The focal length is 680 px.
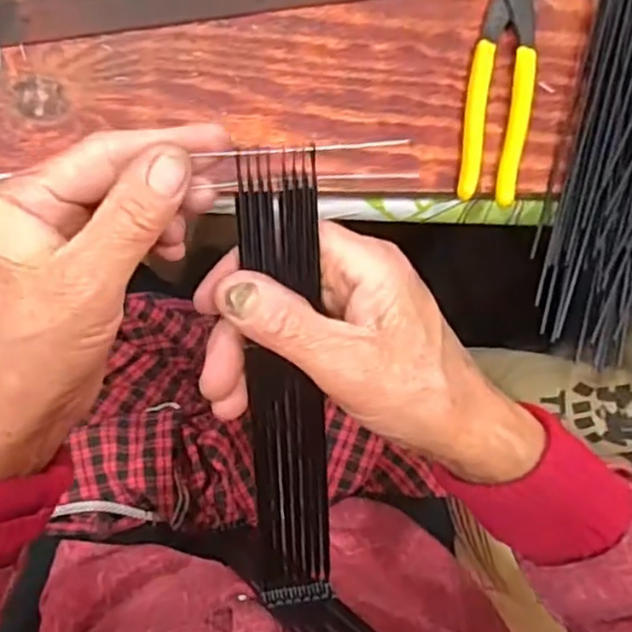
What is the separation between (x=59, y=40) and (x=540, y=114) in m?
0.32

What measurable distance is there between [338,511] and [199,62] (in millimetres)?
355

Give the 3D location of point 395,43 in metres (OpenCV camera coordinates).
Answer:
(0.051, -0.180, 0.465)

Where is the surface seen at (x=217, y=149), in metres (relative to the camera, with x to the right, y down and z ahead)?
(-0.037, -0.061, 0.253)

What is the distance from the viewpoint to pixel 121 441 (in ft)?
1.73

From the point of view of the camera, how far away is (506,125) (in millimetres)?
466

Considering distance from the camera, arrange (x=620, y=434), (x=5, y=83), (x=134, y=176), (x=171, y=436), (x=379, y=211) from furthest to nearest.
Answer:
(x=620, y=434), (x=171, y=436), (x=379, y=211), (x=5, y=83), (x=134, y=176)

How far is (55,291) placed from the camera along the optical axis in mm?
225

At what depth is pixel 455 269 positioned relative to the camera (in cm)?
120.2

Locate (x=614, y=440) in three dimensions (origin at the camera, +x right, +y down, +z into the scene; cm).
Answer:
(26.3, 11.2, 62.1)

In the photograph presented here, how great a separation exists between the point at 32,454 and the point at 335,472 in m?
0.31

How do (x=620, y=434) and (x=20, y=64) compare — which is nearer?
(x=20, y=64)

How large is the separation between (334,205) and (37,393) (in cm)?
27.4

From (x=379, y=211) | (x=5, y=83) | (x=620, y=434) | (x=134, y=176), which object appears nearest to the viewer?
(x=134, y=176)

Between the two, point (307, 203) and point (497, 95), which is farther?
point (497, 95)

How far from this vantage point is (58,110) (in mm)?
414

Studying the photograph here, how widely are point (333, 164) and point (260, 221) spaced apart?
0.603 feet

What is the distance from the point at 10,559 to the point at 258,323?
5.69 inches

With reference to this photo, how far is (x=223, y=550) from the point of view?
560 mm

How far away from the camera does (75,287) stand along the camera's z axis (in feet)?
0.73

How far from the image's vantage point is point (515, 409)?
28.6 cm

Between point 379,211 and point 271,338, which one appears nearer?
point 271,338

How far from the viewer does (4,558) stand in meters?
0.27
